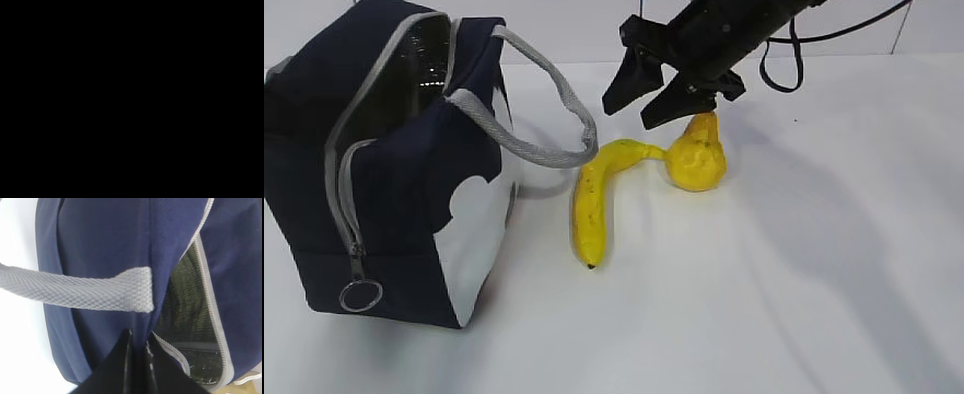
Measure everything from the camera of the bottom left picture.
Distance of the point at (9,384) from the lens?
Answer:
Roughly 24.3 cm from the viewpoint.
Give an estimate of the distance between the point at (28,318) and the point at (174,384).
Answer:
Best guess: 23.7 cm.
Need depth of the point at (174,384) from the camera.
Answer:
About 6.8 cm from the camera.
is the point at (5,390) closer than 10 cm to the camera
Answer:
No.
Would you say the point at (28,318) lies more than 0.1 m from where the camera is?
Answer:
Yes.
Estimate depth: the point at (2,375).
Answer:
The point at (2,375) sits about 24.1 cm away.
